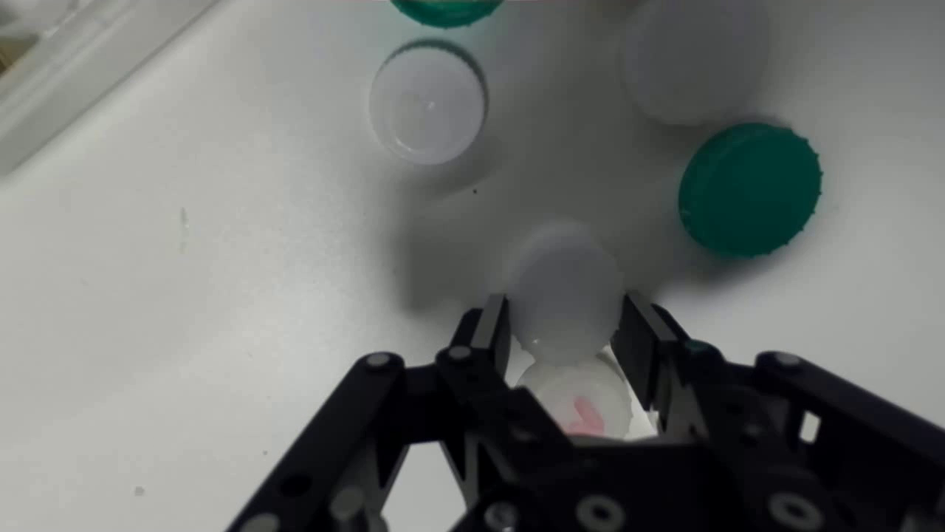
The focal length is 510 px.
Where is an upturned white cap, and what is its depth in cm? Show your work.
Pixel: (428, 107)
Opposite edges: (376, 72), (481, 130)
Apparent span = sqrt((481 - 376)**2 + (130 - 72)**2) = 120 px
Physical span ~ 3.2 cm
Depth = focal length * physical span / apparent span = 510 * 3.2 / 120 = 13.6 cm
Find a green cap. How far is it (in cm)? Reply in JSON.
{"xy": [752, 191], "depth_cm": 15.0}
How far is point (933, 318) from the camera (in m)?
0.180
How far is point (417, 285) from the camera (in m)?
0.159
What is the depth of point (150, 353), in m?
0.158
